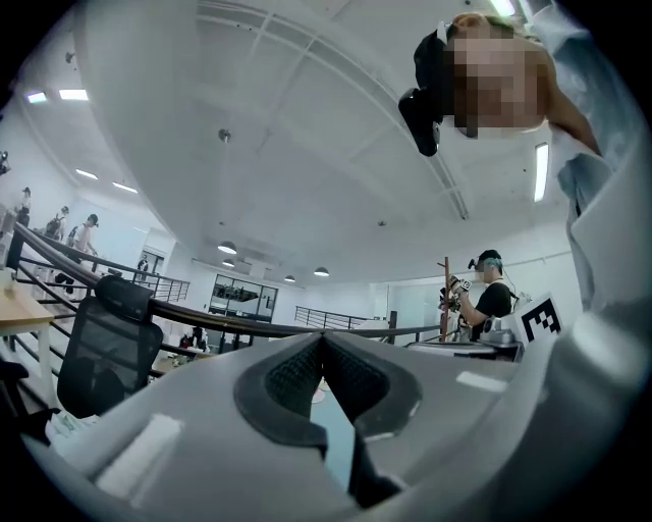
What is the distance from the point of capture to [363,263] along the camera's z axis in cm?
495.7

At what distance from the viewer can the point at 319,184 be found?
3.11m

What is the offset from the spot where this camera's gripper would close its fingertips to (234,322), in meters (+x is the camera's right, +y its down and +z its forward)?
(-0.485, 0.310, 0.642)

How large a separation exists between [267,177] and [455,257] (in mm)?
4656

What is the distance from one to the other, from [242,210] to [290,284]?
442.9cm

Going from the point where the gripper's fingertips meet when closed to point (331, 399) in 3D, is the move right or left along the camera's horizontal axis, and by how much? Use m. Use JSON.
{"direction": "right", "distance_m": 0.040}

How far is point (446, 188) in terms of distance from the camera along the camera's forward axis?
228.3cm

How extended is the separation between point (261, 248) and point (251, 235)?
104.3cm

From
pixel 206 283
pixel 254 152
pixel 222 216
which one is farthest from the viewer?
pixel 206 283

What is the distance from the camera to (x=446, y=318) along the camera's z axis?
1031 mm

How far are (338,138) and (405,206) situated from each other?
2153 mm

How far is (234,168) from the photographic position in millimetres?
2789

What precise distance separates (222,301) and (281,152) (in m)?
6.45

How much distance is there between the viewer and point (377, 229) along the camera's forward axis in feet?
14.26

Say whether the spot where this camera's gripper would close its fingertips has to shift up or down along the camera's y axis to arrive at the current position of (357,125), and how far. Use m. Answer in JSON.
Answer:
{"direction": "up", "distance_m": 1.998}

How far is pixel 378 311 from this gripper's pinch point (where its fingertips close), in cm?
556.2

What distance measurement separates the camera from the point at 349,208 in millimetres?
3696

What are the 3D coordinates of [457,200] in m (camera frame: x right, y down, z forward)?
(2.814, -1.172, 2.440)

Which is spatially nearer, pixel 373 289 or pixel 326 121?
pixel 326 121

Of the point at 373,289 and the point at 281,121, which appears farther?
the point at 373,289

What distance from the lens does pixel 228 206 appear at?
3.96m

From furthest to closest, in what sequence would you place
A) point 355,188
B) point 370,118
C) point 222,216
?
point 222,216, point 355,188, point 370,118

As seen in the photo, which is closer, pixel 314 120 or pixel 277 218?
pixel 314 120

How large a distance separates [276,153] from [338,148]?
114.8 cm

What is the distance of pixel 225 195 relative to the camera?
11.614 feet

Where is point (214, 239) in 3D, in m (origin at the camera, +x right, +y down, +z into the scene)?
(-4.394, -0.751, 5.605)

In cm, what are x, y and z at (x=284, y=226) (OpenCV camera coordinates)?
(-117.5, -98.8, 486.7)
